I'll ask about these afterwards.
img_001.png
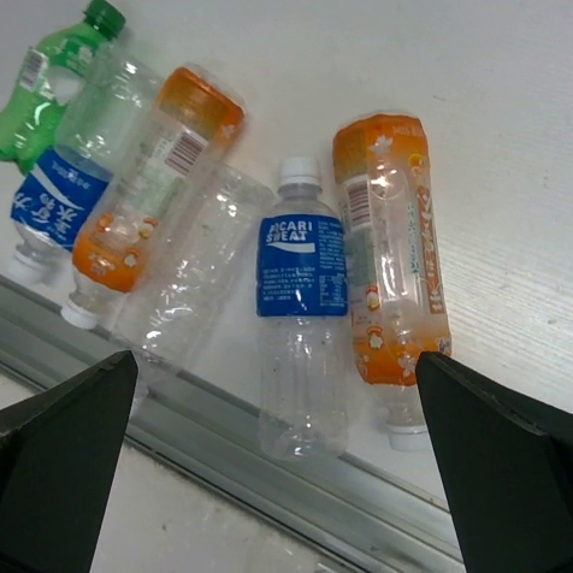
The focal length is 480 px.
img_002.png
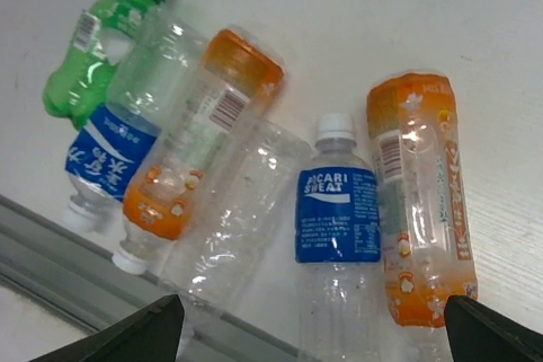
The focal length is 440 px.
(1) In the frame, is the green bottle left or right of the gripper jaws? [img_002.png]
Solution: left
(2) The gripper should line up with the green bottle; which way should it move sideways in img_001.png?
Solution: left
